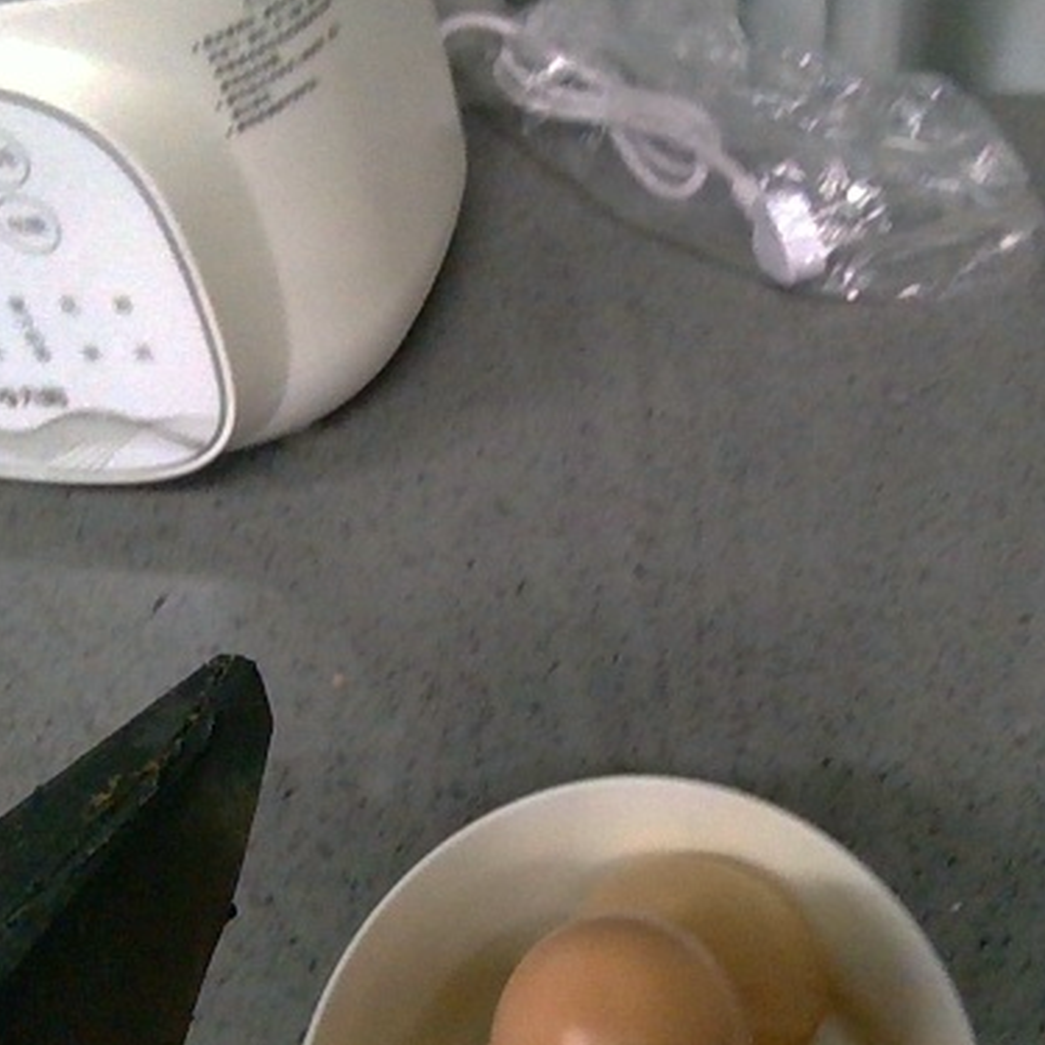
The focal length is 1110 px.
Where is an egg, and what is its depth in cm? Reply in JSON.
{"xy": [617, 1007], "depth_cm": 16.1}
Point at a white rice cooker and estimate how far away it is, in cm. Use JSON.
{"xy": [90, 151], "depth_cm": 26.0}
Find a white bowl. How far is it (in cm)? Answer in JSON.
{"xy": [408, 1001], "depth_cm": 21.4}
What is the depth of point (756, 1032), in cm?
20.2
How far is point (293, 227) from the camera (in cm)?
30.8
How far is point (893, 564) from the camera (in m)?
0.326
